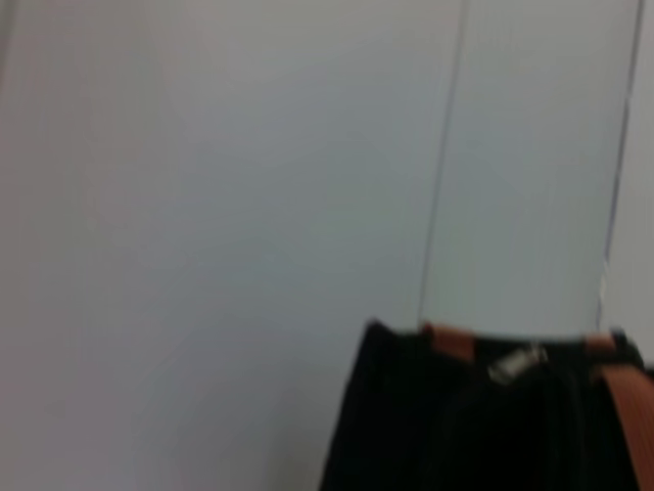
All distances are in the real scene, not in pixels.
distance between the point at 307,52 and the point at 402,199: 0.169 m.
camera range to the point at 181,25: 0.433 m.
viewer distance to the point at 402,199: 0.595 m.
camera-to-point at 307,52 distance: 0.505 m.
